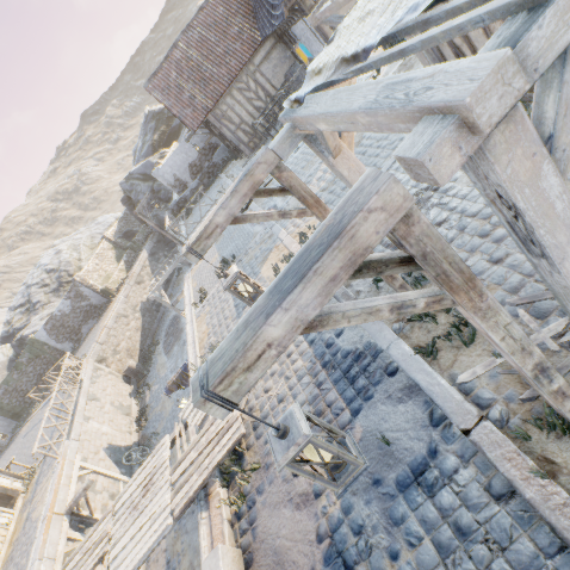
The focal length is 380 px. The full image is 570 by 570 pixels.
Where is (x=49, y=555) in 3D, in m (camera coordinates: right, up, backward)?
(-6.94, -7.99, -11.00)

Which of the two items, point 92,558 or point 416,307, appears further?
point 92,558

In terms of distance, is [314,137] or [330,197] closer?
[314,137]

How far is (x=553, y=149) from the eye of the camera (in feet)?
6.40

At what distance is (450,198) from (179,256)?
1793 centimetres

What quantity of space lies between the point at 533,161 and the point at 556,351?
2.54m

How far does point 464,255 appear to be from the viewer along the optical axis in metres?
5.31

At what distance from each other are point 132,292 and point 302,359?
2615 cm

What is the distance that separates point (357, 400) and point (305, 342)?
1983mm

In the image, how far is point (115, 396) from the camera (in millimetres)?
22243

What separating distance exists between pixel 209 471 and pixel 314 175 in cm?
886

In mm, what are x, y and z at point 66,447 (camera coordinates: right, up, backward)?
(-9064, -6797, -15776)

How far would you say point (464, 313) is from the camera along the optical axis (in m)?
2.34

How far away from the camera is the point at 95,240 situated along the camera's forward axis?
42.4 m

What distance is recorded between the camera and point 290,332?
193cm

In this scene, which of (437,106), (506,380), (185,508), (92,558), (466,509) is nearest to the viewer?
(437,106)

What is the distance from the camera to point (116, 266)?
114ft

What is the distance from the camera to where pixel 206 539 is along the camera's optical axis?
19.2ft

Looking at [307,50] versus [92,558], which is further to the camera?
[307,50]

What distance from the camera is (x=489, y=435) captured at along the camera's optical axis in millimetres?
3568

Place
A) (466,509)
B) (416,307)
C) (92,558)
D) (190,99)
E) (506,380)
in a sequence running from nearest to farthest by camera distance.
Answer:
(416,307) → (466,509) → (506,380) → (92,558) → (190,99)

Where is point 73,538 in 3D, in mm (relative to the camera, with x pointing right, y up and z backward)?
(-6792, -8167, -11987)

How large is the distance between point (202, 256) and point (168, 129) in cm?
4072
